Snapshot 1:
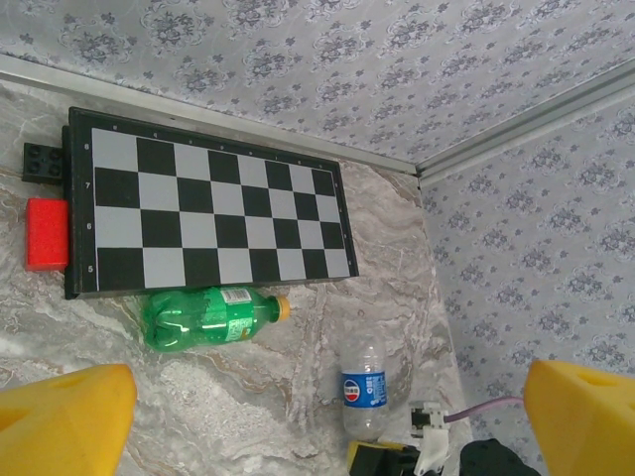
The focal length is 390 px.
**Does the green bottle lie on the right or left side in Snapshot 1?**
left

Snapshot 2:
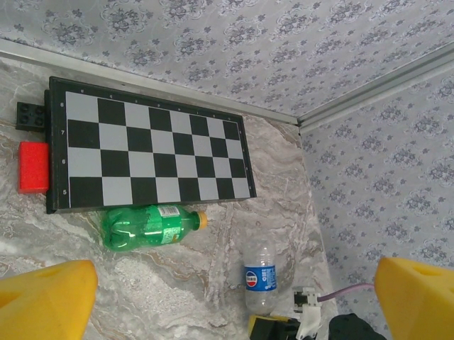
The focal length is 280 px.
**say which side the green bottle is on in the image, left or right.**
left

